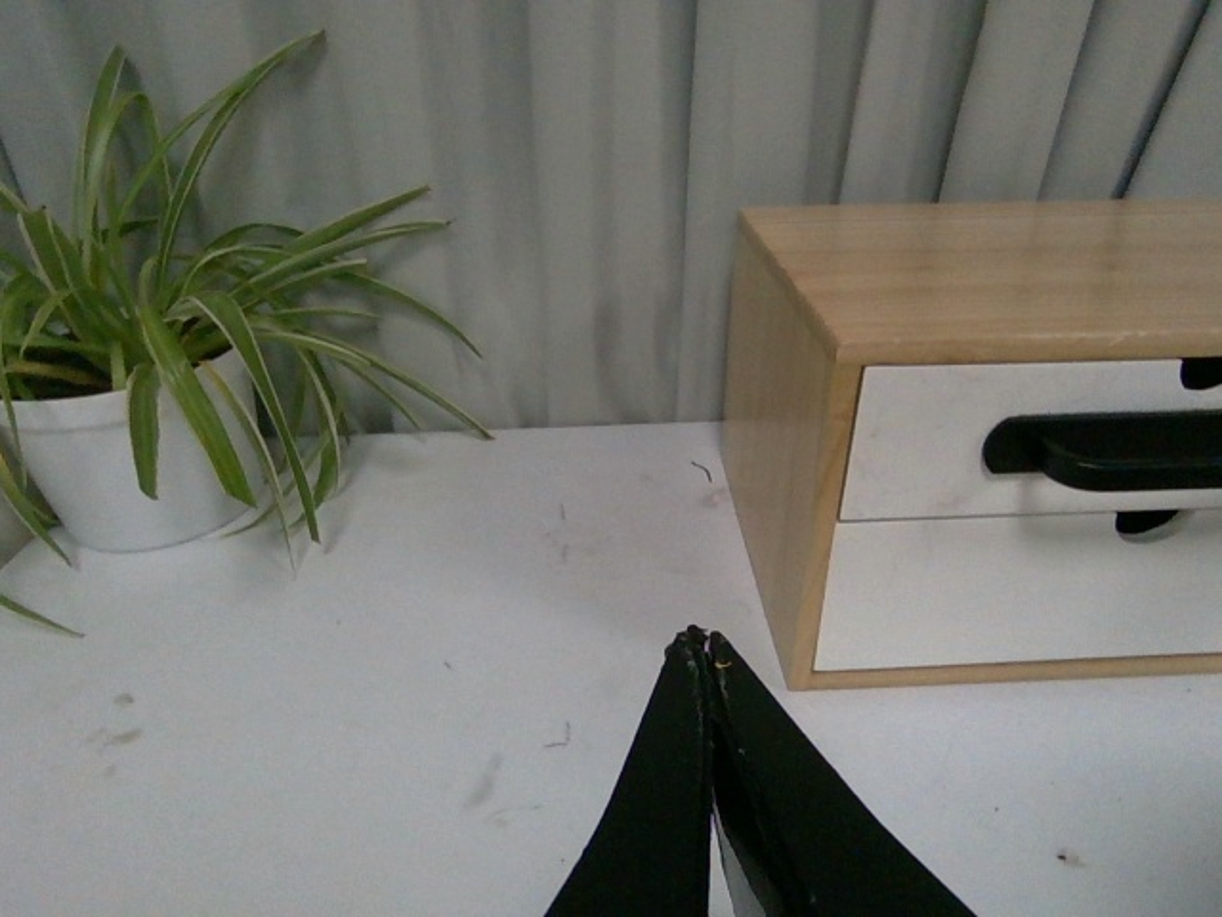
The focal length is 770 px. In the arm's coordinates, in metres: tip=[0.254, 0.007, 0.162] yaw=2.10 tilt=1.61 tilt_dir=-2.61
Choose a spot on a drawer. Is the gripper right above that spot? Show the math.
Drawer: pixel (927, 419)
Going straight down, the gripper lands: below the image
Error right in the image ≈ 0.132 m
Error up in the image ≈ 0.223 m
Image right, in the arm's axes = (cos(yaw), sin(yaw)) = (cos(2.10), sin(2.10)) = (-0.505, 0.863)
Image up, in the arm's axes = (-sin(yaw), cos(yaw)) = (-0.863, -0.505)
Move = error right * image right + error up * image up = 0.132 * (-0.505, 0.863) + 0.223 * (-0.863, -0.505) = (-0.259, 0.001) m
New position = tip + move = (0.254, 0.007) + (-0.259, 0.001) = (-0.005, 0.008) m
Length of the move = sqrt((-0.259)^2 + 0.001^2) = 0.259 m
Lined up (within 0.02 m)? 0.259 >= 0.02, so no
